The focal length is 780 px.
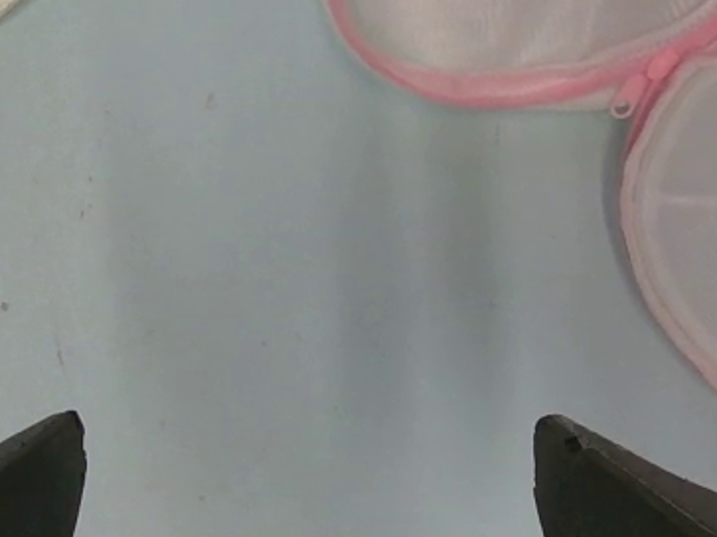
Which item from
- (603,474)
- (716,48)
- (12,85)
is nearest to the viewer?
(603,474)

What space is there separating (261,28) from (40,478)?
0.25 meters

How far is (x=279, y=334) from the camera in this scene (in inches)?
12.49

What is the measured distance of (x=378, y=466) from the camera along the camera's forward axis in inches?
12.01

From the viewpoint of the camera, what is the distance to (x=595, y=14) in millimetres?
271

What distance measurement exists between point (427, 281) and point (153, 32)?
16.1cm

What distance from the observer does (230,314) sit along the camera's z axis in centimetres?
32.2

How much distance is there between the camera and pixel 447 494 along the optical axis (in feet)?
0.98

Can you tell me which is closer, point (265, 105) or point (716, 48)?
point (716, 48)

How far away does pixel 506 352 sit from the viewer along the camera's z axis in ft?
0.98

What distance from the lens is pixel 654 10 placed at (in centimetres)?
26.2

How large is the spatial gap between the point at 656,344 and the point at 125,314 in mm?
216

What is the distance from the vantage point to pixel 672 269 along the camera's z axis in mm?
275

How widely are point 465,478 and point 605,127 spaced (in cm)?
14.3

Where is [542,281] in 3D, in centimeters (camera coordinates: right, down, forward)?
(6.9, 0.5, 29.8)

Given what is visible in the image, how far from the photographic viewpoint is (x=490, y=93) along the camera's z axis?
0.28 metres

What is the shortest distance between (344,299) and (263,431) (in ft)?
0.21

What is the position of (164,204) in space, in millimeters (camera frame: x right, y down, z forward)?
(-83, -27, 332)

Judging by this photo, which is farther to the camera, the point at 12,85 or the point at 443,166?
the point at 12,85

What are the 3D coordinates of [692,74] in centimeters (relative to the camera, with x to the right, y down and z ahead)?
(10.9, -6.3, 26.5)

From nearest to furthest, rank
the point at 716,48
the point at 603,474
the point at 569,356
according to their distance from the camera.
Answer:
the point at 603,474 → the point at 716,48 → the point at 569,356

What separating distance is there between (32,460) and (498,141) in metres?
0.23

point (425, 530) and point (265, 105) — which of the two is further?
point (265, 105)
